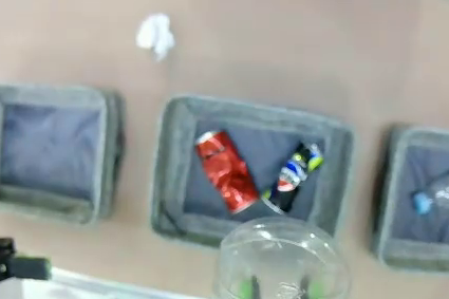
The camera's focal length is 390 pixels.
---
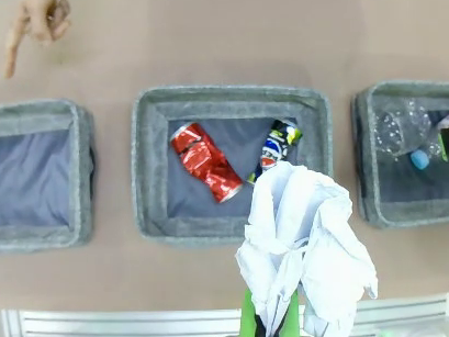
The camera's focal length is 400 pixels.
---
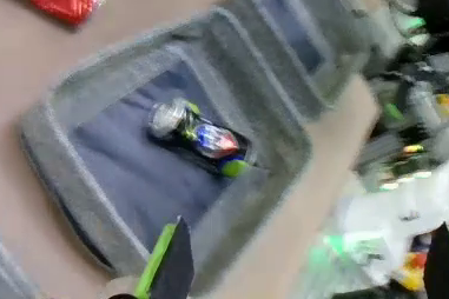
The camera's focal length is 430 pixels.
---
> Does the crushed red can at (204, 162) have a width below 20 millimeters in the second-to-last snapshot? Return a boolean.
False
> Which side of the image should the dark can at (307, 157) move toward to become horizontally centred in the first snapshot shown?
Left.
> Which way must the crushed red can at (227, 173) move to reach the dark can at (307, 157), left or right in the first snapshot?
Right.
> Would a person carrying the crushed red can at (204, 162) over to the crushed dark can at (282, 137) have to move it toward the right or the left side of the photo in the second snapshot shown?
Right.
